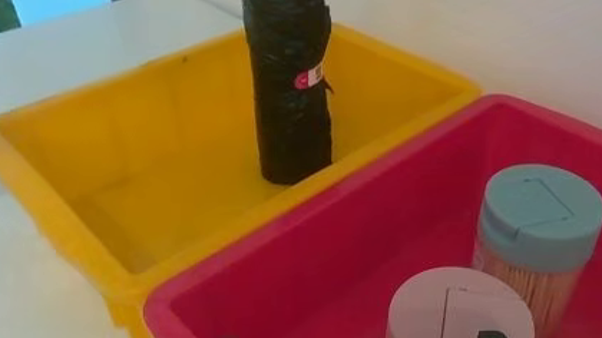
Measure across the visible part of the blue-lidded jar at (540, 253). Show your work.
True size ≈ 4.4 cm
Edge pixels: (479, 224), (580, 272)
Apparent size = √((580 - 479)² + (272 - 224)²) = 112 px
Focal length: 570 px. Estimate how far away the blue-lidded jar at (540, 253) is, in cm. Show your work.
Depth = focal length × true size / apparent size = 570 × 4.4 / 112 = 22.4 cm
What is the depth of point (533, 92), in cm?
36.0
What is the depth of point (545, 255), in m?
0.21
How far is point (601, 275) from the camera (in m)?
0.30
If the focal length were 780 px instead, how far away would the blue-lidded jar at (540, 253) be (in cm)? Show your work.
Depth = focal length × true size / apparent size = 780 × 4.4 / 112 = 30.6 cm
